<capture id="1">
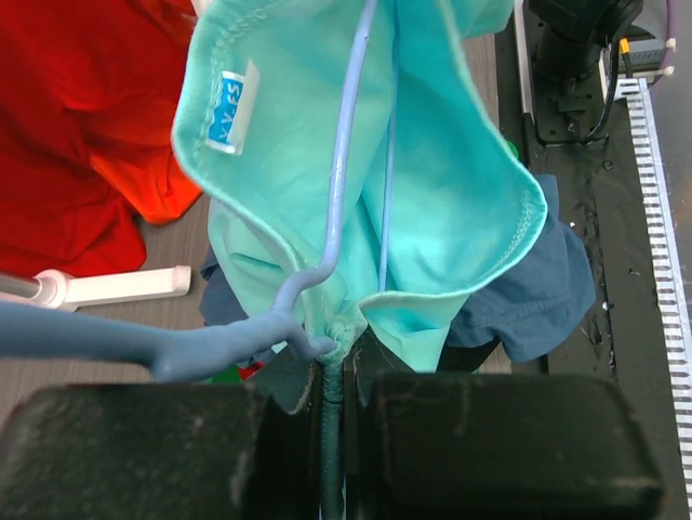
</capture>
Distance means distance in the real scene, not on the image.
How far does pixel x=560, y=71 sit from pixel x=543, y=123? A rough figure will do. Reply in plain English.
Measured point to point, pixel x=543, y=123 and pixel x=560, y=71 are 56 mm apart.
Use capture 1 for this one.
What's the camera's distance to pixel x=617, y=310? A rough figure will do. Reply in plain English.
In camera coordinates, pixel x=617, y=310 has a depth of 402 mm.
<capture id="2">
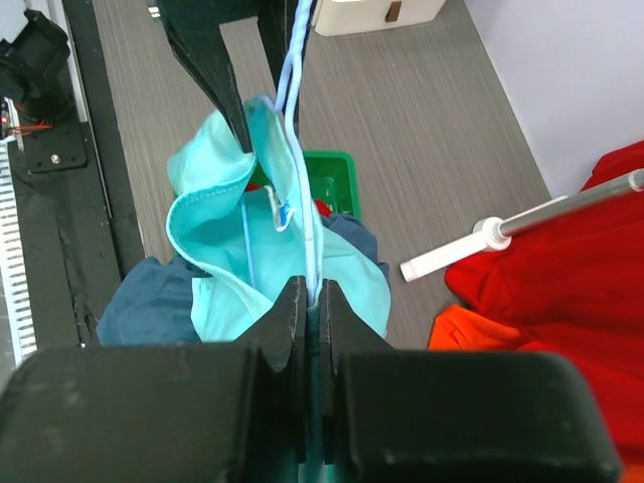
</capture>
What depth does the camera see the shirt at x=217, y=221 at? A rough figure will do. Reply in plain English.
The camera is separated from the shirt at x=217, y=221 by 292 mm.
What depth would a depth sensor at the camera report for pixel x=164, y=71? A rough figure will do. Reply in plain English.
The distance between the lens and pixel x=164, y=71 is 600 mm.
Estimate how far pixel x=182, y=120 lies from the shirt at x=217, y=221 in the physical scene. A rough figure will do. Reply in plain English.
Going straight from the shirt at x=217, y=221 to pixel x=182, y=120 covers 363 mm.
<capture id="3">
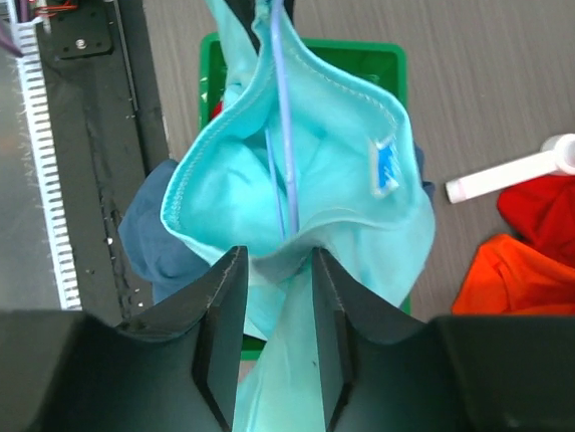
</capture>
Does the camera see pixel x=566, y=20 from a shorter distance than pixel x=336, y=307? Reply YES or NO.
NO
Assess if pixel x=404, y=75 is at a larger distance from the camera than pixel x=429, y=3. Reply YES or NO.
NO
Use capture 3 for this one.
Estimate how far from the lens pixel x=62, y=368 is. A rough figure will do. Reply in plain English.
The camera depth at pixel x=62, y=368 is 33 mm.
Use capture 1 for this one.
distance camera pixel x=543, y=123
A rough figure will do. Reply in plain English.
Pixel x=543, y=123 has a depth from the camera of 456 mm.
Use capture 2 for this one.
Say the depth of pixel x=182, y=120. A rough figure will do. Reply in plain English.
The estimated depth of pixel x=182, y=120 from the camera is 587 mm.
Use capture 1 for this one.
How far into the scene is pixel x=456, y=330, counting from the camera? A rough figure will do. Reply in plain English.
The range from the camera to pixel x=456, y=330 is 296 mm.
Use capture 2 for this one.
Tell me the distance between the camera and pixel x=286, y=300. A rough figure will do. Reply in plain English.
Measured from the camera, pixel x=286, y=300 is 119 mm away.
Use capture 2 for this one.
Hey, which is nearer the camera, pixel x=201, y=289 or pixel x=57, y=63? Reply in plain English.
Comparing pixel x=201, y=289 with pixel x=57, y=63, the nearer to the camera is pixel x=201, y=289.
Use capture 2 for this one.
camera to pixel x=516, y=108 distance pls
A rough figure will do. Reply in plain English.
In camera coordinates, pixel x=516, y=108 has a depth of 762 mm.
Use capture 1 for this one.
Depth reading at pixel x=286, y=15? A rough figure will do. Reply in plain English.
The z-distance from the camera to pixel x=286, y=15 is 127 mm.
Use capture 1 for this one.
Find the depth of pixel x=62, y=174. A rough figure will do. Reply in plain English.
From the look of it, pixel x=62, y=174 is 482 mm from the camera.
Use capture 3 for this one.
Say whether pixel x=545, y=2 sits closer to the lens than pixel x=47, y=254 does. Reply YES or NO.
NO
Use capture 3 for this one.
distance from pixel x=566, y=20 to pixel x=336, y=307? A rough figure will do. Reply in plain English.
A straight line from pixel x=566, y=20 to pixel x=336, y=307 would be 692 mm long.
